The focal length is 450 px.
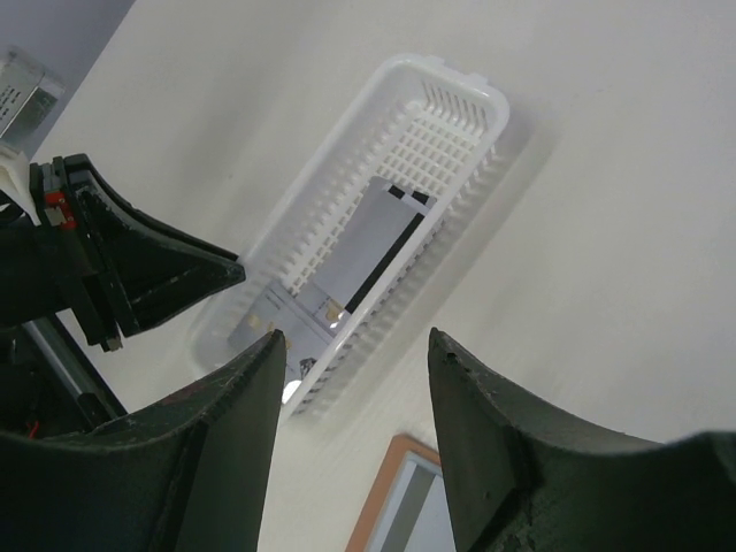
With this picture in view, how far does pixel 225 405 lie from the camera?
8.5 centimetres

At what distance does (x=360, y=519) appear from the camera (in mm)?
286

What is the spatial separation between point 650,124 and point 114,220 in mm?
320

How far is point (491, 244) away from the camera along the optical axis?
29.7cm

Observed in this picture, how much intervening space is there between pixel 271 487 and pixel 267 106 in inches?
12.45

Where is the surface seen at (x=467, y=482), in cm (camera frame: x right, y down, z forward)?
(2.1, 4.3, 9.5)

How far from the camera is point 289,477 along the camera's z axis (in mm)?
315

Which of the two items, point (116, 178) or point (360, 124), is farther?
point (116, 178)

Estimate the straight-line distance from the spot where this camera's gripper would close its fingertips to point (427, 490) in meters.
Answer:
0.168

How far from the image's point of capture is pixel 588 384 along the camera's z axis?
25.7 cm

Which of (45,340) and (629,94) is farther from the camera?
(45,340)

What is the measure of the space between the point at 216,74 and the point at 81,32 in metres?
0.271

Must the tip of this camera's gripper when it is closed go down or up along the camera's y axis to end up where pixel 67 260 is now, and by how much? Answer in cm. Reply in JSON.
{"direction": "up", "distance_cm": 3.0}

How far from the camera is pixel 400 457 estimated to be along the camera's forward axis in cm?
28.5

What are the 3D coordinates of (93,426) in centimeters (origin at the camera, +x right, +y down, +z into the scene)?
(-24.2, 12.9, 39.3)

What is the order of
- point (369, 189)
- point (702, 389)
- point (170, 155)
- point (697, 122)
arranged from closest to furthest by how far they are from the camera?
1. point (702, 389)
2. point (697, 122)
3. point (369, 189)
4. point (170, 155)

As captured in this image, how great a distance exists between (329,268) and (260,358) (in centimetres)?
21.9

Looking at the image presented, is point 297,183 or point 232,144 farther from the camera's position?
point 232,144

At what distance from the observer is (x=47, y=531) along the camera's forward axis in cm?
4.1

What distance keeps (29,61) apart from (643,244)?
12.81 inches

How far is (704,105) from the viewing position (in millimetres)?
267

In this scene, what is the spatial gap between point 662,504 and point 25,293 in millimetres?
282

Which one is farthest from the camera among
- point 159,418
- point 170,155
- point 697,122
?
point 170,155

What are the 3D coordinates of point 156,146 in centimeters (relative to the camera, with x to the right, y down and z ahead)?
(-21.3, -13.4, 45.1)

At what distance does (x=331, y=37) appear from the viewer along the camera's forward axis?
1.293ft

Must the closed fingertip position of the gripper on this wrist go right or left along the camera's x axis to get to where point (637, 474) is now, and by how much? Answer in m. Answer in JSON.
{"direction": "right", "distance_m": 0.030}

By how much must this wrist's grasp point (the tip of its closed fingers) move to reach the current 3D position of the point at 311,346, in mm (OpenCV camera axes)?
(-37, 28, 174)
